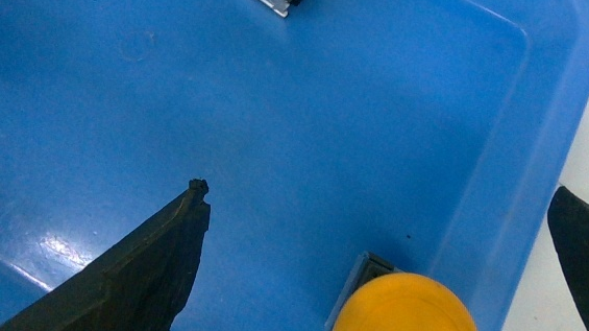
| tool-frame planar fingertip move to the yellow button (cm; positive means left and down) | [-0.6, 2.3] |
